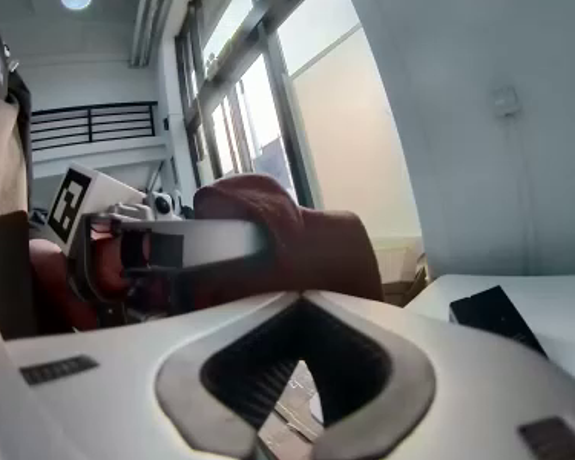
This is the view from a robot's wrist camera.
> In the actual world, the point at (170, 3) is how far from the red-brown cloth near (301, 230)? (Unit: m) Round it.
~4.2 m
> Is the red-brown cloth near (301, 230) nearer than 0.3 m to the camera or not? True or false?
true
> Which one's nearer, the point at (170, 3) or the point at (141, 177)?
the point at (170, 3)
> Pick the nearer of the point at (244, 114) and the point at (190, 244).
the point at (190, 244)
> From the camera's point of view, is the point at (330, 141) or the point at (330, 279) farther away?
the point at (330, 141)
